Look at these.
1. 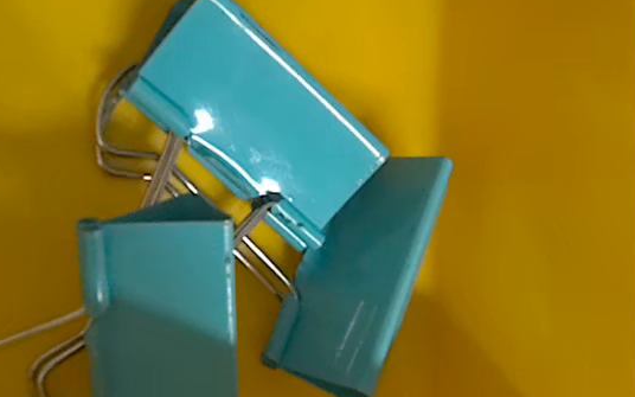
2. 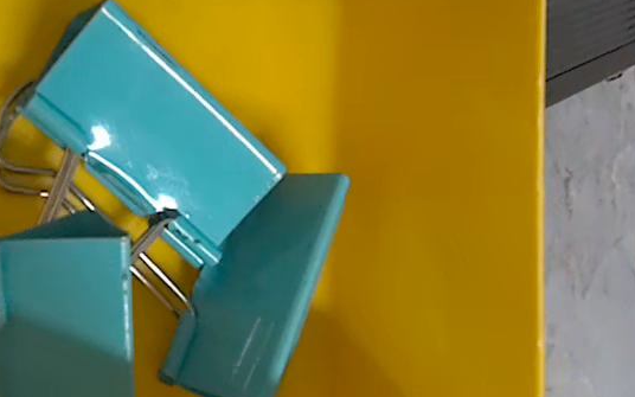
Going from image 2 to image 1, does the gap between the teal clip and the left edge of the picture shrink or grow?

grow

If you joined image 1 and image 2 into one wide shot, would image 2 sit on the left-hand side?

no

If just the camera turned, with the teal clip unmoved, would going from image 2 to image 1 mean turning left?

yes

